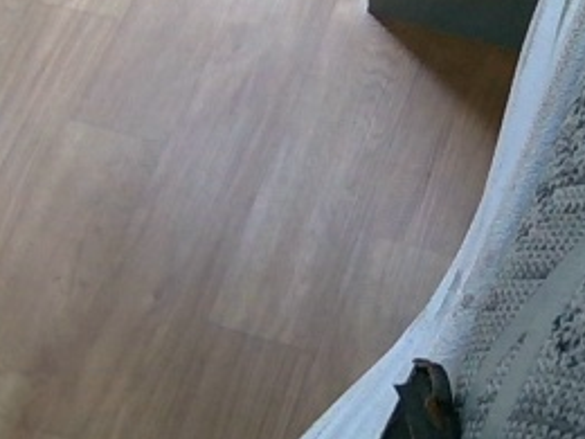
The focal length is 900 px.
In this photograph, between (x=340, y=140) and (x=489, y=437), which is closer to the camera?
(x=489, y=437)

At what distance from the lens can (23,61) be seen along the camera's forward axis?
0.91 metres

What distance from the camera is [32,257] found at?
2.668ft

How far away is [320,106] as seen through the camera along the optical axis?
841 mm

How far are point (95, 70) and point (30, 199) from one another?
0.14m

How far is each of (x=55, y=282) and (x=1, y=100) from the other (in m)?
0.21

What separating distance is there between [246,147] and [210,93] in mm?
72

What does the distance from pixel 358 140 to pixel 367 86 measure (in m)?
0.06

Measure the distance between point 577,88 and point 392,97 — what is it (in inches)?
28.91

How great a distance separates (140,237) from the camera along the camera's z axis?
31.75 inches

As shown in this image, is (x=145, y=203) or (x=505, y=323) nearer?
(x=505, y=323)

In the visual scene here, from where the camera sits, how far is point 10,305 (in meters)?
0.80

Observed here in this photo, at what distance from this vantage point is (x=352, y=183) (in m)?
0.80

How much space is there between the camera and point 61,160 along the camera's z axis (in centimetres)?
85.2

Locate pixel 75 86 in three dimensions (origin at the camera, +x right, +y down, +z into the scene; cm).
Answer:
(-20.9, -12.9, 88.7)

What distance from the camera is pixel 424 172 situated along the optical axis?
0.80 m

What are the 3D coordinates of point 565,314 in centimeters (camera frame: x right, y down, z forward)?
(2.6, 0.9, 8.4)

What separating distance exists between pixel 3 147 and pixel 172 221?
189 millimetres

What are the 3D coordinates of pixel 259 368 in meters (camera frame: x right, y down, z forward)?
(-0.025, 0.120, 0.739)

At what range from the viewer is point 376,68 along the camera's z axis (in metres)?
0.85

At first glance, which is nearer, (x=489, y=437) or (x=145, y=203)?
(x=489, y=437)
